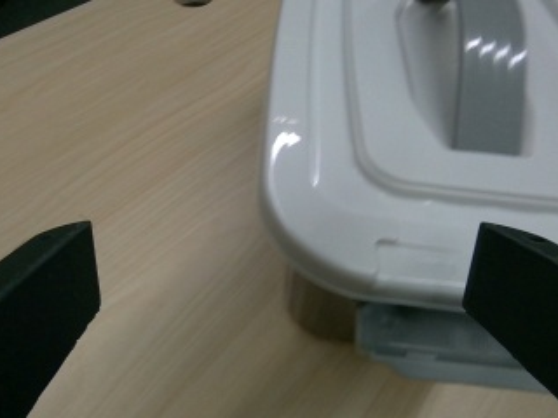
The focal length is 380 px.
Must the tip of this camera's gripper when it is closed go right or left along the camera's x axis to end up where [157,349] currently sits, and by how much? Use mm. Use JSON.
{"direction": "left", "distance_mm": 75}

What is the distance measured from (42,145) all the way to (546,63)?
37.1 cm

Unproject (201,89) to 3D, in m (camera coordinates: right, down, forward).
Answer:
(-0.078, -0.119, 0.372)

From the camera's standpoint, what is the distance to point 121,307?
0.785ft

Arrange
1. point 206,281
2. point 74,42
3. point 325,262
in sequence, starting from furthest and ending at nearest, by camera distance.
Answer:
point 74,42 > point 206,281 > point 325,262

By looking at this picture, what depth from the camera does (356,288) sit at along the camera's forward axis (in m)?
0.133

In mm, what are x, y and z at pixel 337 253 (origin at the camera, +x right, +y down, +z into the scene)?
(20, 16, 134)

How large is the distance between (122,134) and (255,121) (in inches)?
4.75

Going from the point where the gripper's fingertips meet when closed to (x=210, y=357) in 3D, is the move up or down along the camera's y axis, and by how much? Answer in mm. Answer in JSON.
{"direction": "down", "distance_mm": 84}

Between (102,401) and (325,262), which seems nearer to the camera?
(325,262)

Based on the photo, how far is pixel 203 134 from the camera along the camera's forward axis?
1.100ft

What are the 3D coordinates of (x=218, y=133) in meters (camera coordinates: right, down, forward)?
(-0.055, -0.068, 0.338)

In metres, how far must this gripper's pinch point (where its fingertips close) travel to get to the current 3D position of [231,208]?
0.182

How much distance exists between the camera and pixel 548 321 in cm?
7.8

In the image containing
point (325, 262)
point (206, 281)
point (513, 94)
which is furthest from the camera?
point (206, 281)

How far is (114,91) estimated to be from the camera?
360 millimetres

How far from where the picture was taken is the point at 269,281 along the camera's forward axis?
26.1cm

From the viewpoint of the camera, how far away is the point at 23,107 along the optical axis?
337mm

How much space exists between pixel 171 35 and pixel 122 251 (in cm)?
28.1

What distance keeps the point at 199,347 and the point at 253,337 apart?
0.034 meters

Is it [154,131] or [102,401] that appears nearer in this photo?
[102,401]

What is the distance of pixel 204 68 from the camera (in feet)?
1.290

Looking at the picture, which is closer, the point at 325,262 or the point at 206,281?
the point at 325,262

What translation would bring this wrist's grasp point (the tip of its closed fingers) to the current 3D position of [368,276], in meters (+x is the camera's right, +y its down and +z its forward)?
(0.030, 0.015, 0.018)

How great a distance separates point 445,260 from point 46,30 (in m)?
0.481

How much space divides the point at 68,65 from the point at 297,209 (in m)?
0.361

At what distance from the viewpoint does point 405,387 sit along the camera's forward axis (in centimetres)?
23.2
